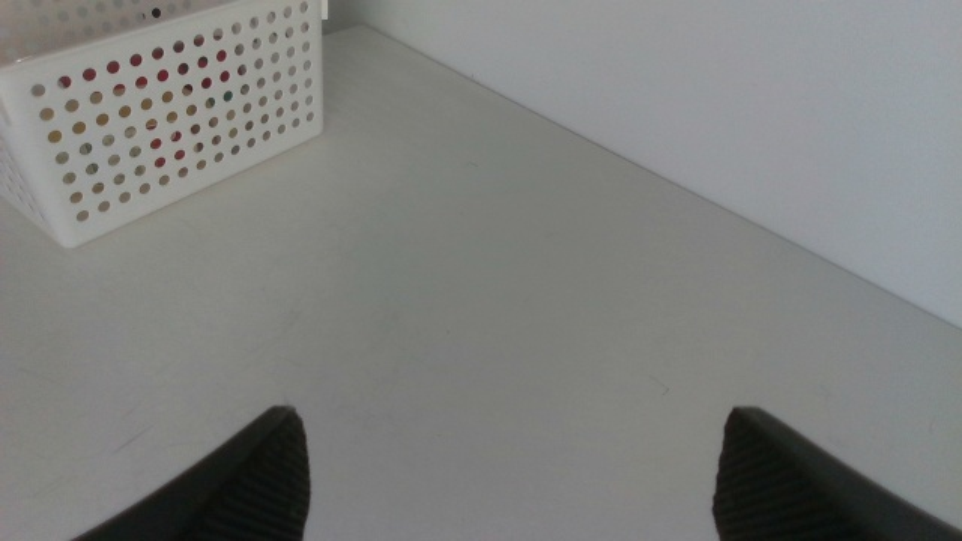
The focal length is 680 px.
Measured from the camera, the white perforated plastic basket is 43.8 cm away.
